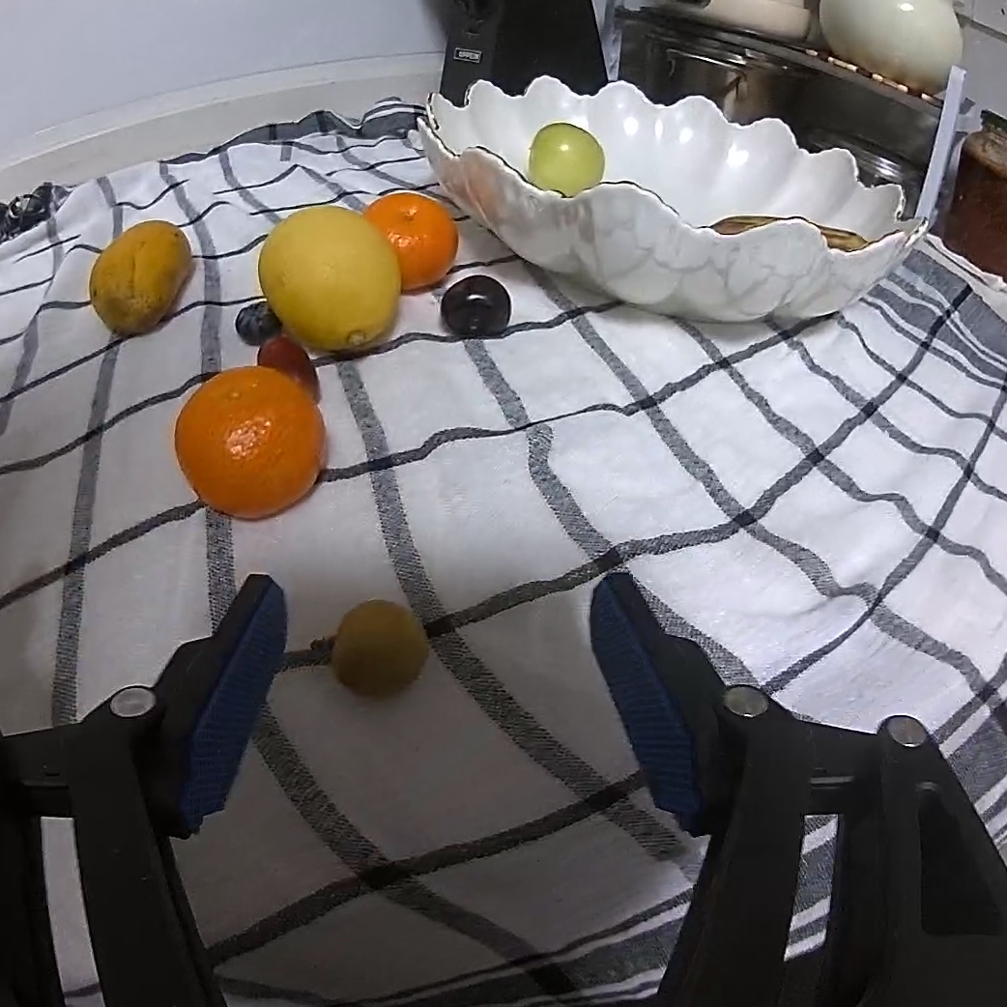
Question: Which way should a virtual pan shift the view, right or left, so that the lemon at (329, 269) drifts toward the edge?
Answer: Right.

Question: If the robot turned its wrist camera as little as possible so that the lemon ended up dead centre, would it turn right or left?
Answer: Left.

